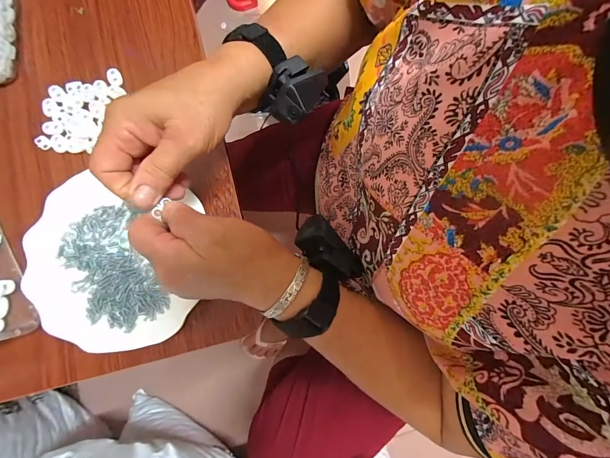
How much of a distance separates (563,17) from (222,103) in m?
0.195

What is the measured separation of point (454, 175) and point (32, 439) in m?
0.870

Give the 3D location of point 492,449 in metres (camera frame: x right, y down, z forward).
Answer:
(0.125, 0.147, 0.205)

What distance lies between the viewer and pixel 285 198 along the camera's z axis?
61.7 centimetres

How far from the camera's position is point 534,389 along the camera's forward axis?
165 millimetres

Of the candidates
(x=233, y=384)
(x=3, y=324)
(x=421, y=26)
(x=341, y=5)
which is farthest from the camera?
(x=233, y=384)

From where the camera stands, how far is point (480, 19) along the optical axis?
0.525ft

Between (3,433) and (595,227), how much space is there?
87.4 cm

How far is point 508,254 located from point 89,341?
35.6 centimetres

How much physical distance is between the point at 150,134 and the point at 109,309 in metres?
0.198

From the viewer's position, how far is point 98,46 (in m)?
0.372

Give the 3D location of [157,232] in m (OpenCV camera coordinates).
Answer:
(-0.101, 0.003, 0.211)

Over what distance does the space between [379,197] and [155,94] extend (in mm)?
171

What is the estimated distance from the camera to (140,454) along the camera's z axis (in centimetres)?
54.0

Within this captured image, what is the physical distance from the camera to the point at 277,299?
224 mm

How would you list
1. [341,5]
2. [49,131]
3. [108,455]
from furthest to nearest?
[108,455]
[49,131]
[341,5]

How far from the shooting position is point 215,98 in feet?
0.729

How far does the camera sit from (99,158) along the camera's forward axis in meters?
0.204

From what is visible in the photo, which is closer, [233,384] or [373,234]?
[373,234]

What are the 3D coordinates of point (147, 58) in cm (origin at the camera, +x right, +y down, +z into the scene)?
(-19.1, -20.7, 37.3)

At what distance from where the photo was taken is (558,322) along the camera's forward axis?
0.145 metres

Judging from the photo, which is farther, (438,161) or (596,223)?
(438,161)

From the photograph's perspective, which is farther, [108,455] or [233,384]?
[233,384]
